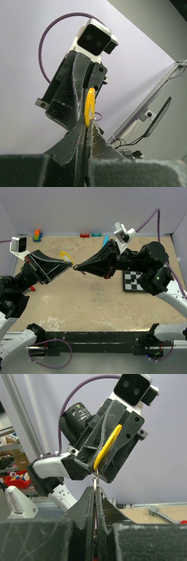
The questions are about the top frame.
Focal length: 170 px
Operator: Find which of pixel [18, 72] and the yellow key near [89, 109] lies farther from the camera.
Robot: Pixel [18, 72] is farther.
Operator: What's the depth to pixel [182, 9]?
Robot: About 88.9 inches.
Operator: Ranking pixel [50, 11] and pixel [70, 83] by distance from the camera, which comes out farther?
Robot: Pixel [50, 11] sits farther back.
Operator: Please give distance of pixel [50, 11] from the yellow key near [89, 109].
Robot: 29.9 inches or so.
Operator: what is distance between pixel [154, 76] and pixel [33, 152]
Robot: 28.9 inches or so.
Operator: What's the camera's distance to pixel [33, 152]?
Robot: Somewhere near 33.7 inches.
